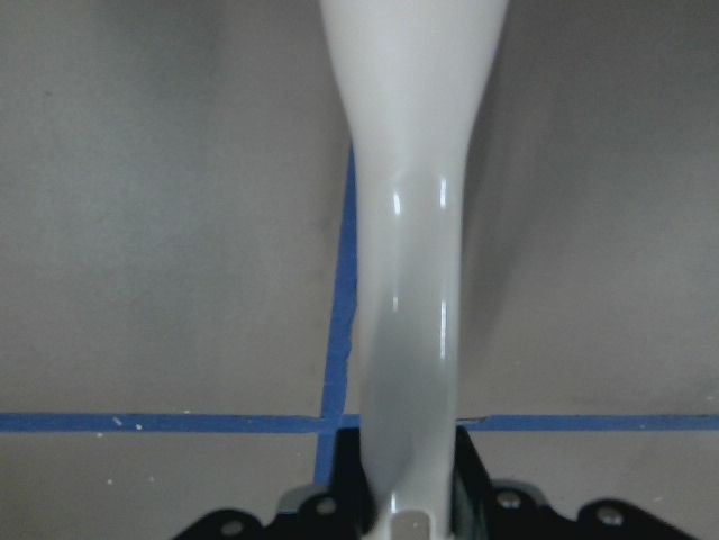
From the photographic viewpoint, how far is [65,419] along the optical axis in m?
0.206

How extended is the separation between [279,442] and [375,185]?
0.490ft

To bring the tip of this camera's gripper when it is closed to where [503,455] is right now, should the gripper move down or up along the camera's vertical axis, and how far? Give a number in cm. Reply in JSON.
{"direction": "down", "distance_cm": 2.8}

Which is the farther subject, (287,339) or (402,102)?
(287,339)

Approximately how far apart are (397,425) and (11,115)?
141 millimetres

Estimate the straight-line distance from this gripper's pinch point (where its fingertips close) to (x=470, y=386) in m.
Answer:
0.072

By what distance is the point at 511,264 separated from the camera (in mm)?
196

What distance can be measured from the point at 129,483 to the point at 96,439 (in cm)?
2.8

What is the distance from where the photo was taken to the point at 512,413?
23.3cm

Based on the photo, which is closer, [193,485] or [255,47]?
[255,47]

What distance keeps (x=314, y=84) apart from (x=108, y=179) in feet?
0.233

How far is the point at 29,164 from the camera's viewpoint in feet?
0.522

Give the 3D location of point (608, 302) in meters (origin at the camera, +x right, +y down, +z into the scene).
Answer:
(0.100, 0.012, 0.210)

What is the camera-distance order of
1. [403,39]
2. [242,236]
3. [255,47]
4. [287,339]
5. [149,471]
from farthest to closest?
[149,471]
[287,339]
[242,236]
[255,47]
[403,39]

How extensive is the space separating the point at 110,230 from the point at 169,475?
11.6 centimetres

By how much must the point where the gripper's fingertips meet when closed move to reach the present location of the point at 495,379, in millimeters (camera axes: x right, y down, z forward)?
(45, -12, 62)

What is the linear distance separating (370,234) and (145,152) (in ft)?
0.284

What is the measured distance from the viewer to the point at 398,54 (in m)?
0.105

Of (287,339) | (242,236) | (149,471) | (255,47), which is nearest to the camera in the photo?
(255,47)

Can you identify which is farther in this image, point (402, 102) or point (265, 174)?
point (265, 174)

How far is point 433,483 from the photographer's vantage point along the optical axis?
0.129 meters

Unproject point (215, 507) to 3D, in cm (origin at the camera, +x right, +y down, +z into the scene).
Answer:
(-6.7, 10.9, 24.0)

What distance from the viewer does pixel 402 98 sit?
108 millimetres

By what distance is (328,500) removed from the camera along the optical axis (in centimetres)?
11.5

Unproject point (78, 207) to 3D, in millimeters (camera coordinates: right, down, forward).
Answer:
(-91, -21, 167)

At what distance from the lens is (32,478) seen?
219 millimetres

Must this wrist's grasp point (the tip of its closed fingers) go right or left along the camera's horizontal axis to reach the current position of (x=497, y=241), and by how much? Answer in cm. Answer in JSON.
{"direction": "right", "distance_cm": 3.8}
